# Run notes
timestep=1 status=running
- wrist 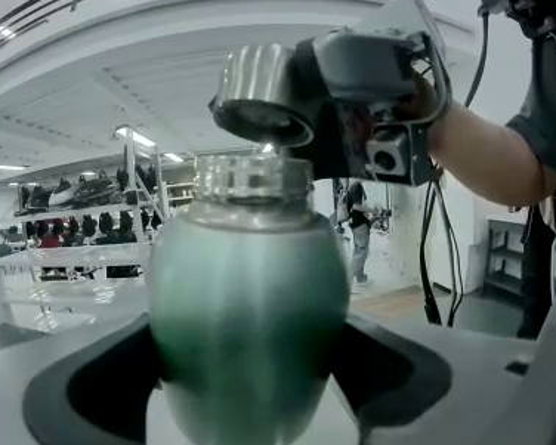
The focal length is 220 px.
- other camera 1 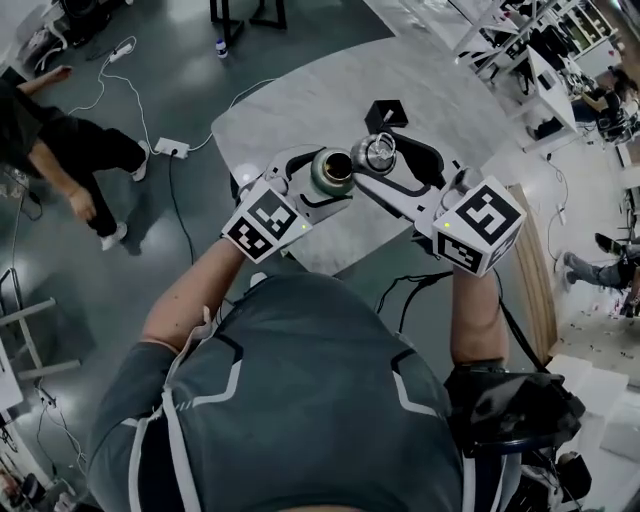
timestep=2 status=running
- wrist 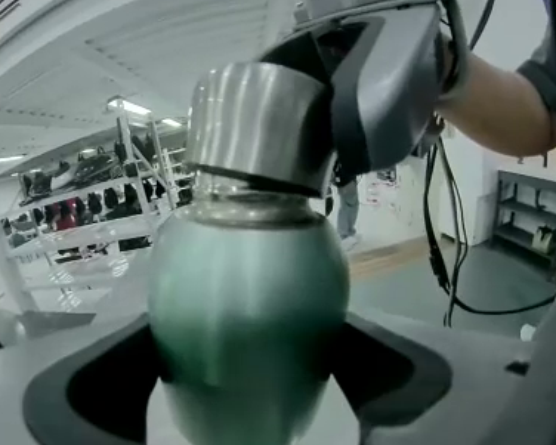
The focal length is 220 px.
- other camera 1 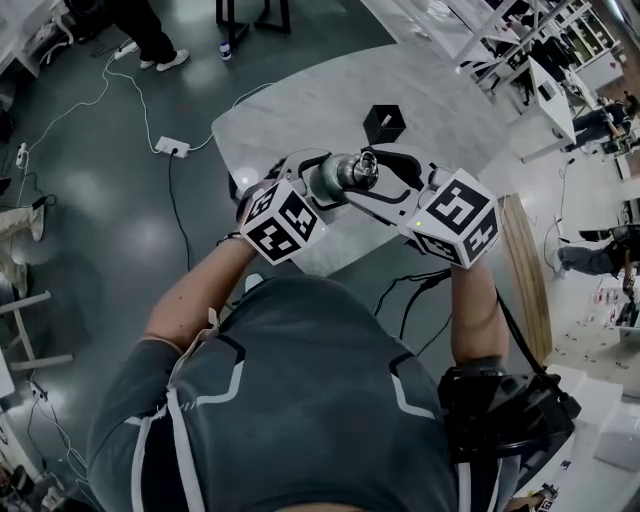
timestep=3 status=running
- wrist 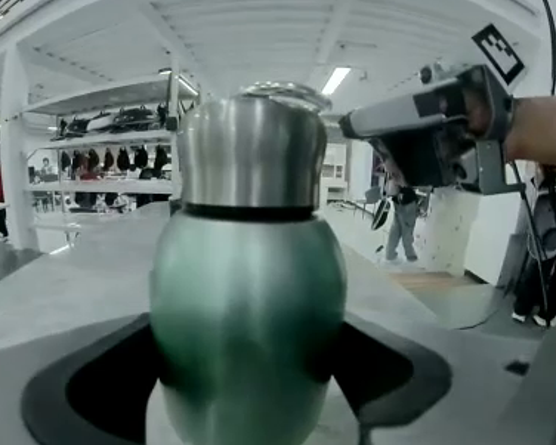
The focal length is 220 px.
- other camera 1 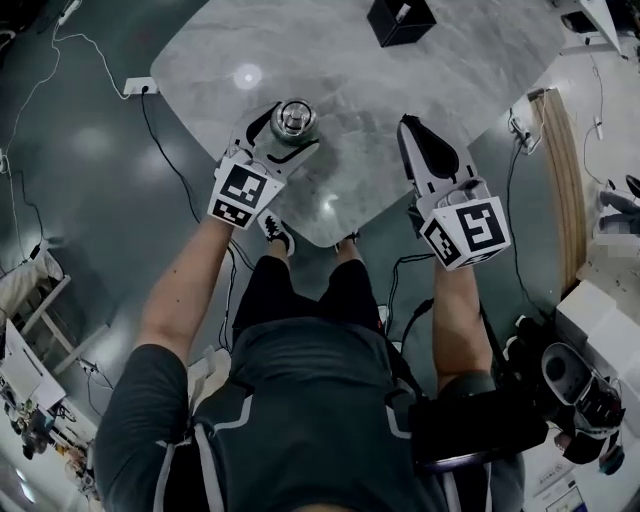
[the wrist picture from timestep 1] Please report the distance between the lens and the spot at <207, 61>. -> Roughly 6.5 feet.
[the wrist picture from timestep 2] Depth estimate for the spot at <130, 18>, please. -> It's about 3.4 feet away.
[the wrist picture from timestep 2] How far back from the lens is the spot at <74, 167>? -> Roughly 4.4 feet from the viewpoint.
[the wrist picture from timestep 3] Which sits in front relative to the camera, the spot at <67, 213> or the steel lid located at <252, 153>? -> It looks like the steel lid located at <252, 153> is nearer.
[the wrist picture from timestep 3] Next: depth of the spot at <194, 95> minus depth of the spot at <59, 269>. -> I'd say 5.0 feet.
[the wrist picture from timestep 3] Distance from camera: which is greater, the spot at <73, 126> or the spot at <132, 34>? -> I think the spot at <132, 34>.
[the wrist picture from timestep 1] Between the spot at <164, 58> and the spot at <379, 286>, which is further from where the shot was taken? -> That's the spot at <379, 286>.
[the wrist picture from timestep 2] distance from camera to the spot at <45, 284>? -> Depth: 5.1 feet.
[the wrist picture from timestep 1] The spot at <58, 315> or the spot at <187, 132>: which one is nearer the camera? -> The spot at <58, 315>, I think.
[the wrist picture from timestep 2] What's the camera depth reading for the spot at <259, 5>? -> Around 5.4 feet.
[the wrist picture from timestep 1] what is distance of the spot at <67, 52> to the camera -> I'd say 3.3 feet.
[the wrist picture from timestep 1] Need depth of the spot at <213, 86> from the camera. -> Close to 8.5 feet.
